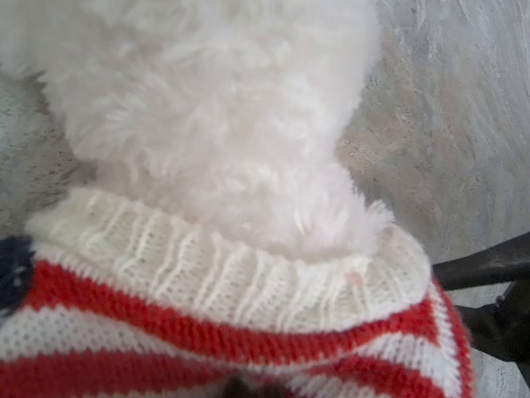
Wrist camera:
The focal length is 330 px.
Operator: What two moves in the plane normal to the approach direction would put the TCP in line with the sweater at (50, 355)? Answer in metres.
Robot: left: 0.042, up: 0.028
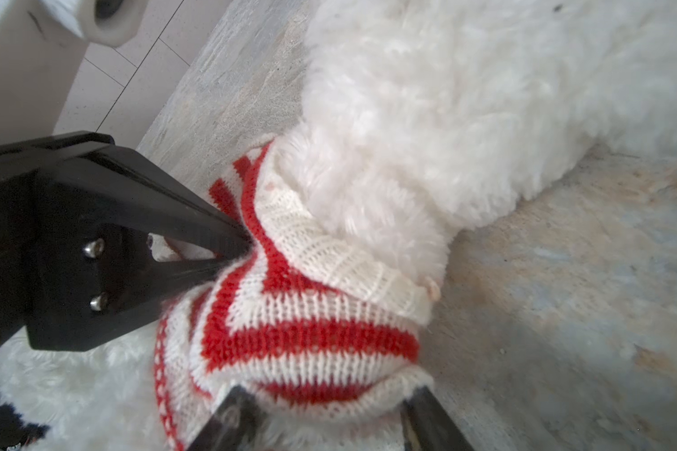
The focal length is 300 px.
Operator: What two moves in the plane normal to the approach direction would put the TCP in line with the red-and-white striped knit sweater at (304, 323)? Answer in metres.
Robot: left: 0.004, up: 0.025
